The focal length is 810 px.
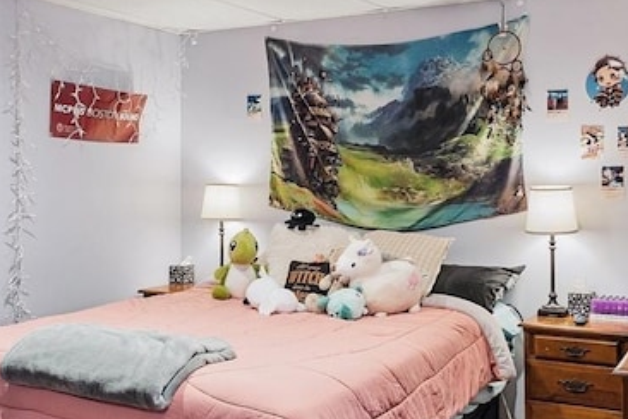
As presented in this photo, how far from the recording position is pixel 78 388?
2.47 m

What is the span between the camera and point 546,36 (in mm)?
3919

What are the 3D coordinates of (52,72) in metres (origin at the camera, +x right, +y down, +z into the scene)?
(-1.34, -0.70, 4.18)

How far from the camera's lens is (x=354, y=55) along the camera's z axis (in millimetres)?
4392

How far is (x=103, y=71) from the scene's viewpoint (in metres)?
4.50

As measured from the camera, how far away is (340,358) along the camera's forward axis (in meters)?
2.69

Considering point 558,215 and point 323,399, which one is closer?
point 323,399

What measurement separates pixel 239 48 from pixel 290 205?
39.4 inches

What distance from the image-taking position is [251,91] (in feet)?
15.7

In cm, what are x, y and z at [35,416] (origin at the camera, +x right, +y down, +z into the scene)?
(-88, 65, 260)

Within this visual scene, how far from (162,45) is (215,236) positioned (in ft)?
3.93

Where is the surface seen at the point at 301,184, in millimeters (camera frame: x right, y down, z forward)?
(-72, -142, 4601)

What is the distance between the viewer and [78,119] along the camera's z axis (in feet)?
14.2

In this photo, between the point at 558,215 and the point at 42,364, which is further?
the point at 558,215

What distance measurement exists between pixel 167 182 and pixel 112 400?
268 centimetres

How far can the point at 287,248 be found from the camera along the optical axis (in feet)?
13.5

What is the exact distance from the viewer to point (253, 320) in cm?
348

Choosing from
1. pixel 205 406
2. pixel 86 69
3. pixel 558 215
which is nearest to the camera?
pixel 205 406

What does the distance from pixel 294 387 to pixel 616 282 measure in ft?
6.87

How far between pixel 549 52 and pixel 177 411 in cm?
259

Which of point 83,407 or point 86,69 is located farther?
point 86,69

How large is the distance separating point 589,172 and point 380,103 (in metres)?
1.15

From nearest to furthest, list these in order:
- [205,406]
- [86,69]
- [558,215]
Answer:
[205,406] → [558,215] → [86,69]
